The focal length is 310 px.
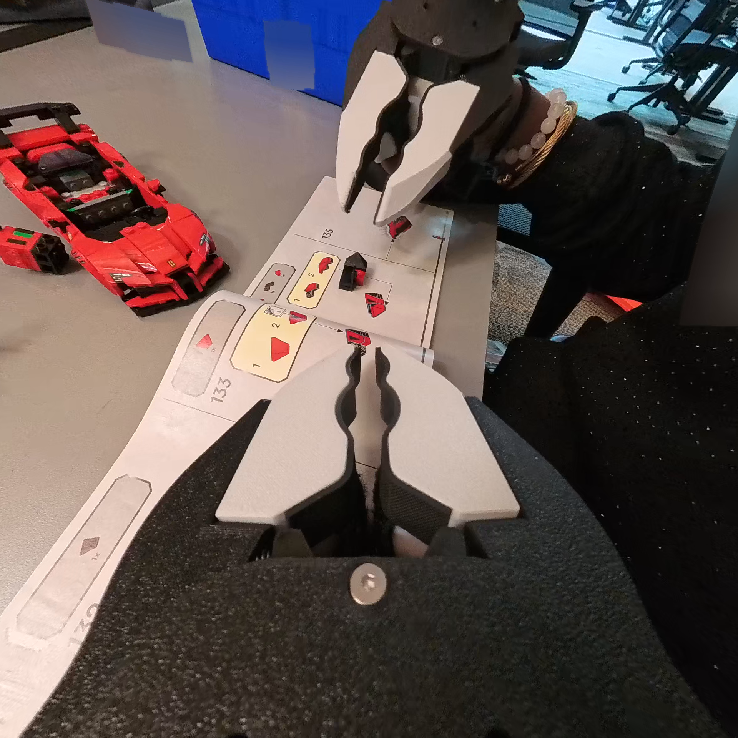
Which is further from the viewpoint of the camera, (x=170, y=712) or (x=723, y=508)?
(x=723, y=508)

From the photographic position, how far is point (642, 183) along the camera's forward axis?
24.7 cm

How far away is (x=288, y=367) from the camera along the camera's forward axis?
0.511 feet

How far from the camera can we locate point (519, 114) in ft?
0.77

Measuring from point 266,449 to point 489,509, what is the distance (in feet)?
0.18

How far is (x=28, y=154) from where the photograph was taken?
0.21 m

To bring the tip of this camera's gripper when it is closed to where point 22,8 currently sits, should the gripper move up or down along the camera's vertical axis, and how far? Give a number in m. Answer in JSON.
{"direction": "up", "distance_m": 0.430}

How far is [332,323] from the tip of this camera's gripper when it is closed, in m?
0.04

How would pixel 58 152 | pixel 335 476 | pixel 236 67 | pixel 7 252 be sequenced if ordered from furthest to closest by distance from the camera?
1. pixel 236 67
2. pixel 58 152
3. pixel 7 252
4. pixel 335 476

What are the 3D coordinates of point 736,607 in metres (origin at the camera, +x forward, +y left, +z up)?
(0.115, -0.136, -0.088)

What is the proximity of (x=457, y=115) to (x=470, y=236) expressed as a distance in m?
0.11

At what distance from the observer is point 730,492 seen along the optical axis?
0.13 metres

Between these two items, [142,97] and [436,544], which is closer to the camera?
[436,544]

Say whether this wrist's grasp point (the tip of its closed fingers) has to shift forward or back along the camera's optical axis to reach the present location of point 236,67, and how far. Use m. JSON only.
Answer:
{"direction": "forward", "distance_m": 0.256}

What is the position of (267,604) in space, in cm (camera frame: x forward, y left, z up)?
(4.8, 1.6, -3.6)

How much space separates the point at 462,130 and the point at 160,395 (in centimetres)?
21.5

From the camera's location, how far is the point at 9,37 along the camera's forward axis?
36.1cm

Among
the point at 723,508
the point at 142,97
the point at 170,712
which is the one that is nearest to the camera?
the point at 170,712

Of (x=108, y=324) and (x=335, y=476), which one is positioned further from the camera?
(x=108, y=324)

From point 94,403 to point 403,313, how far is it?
0.594ft

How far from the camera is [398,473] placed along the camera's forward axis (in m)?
0.07

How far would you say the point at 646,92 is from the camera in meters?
2.87

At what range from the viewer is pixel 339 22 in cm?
31.5

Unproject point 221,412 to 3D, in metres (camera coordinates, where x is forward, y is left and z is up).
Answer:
(0.150, 0.071, -0.021)

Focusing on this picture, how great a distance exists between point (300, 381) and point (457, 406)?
0.05 meters

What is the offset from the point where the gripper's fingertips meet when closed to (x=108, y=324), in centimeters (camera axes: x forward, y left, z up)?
(3.7, 15.2, 1.7)
